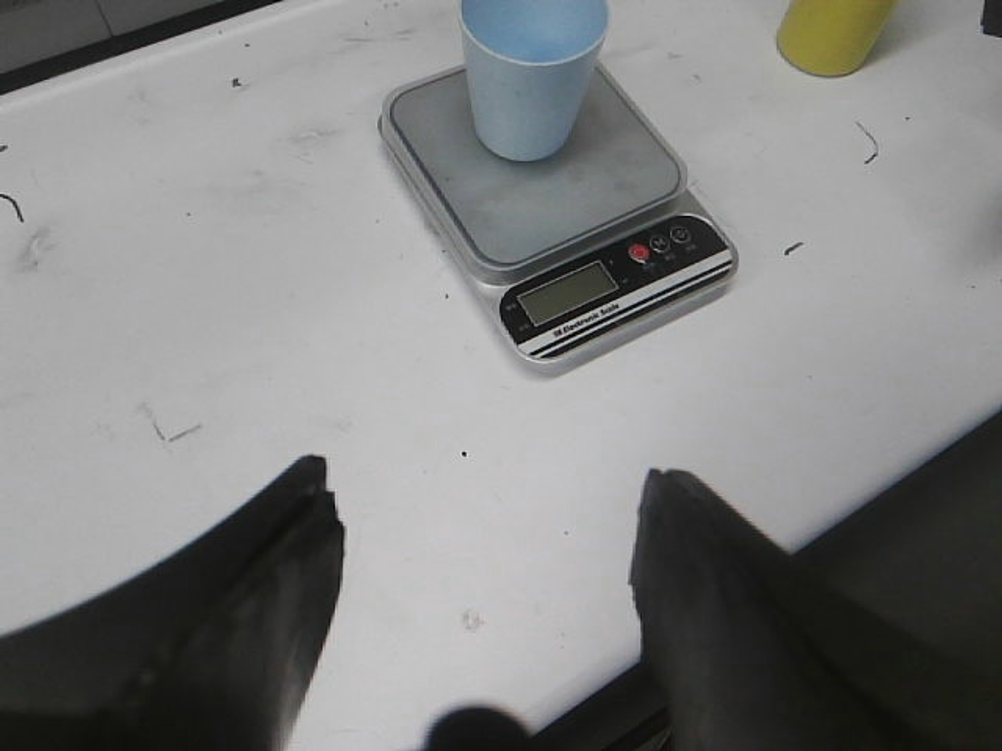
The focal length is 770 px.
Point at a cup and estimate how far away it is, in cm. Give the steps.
Location: (537, 97)
Opposite edges: (467, 80), (589, 80)
Size in the image = 589 - 467 = 122 px
Actual size: about 6.3 cm
Depth = focal length * actual size / size in the image = 770 * 6.3 / 122 = 39.8 cm
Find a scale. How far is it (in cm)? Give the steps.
Location: (586, 246)
Opposite edges: (454, 254), (655, 133)
Size in the image = sqrt((655 - 454)^2 + (254 - 133)^2) = 235 px
Actual size: about 14.4 cm
Depth = focal length * actual size / size in the image = 770 * 14.4 / 235 = 47.2 cm
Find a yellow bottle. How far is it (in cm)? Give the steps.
Location: (825, 38)
Opposite edges: (777, 38), (875, 38)
Size in the image = 875 - 777 = 98 px
Actual size: about 6.4 cm
Depth = focal length * actual size / size in the image = 770 * 6.4 / 98 = 50.3 cm
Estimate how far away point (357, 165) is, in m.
0.486
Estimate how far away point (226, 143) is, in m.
0.489
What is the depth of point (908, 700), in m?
0.065
